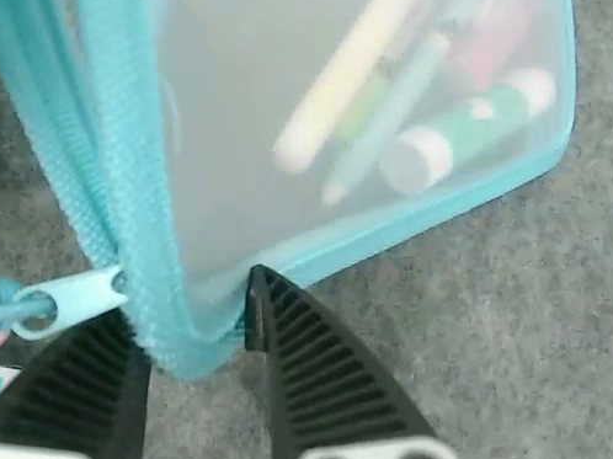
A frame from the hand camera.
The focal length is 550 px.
> If the camera image is displayed rotated a half-turn, which side, right or left, would the green-and-white marker near (435, 148) be on relative to the zip slider near (84, 295)?
A) left B) right
A)
> Looking through the camera, which side of the green-and-white marker near (435, 148) does the zip slider near (84, 295) sit on, right or left?
A) right B) left
B)
> Using top-left origin pixel coordinates, which of the zip slider near (84, 295) or the green-and-white marker near (435, 148) has the minimum vertical coordinate?
A) the zip slider B) the green-and-white marker
B)
> Would a student be correct in claiming the camera is closer to the zip slider near (84, 295) than to the green-and-white marker near (435, 148)?
A) yes B) no
A)
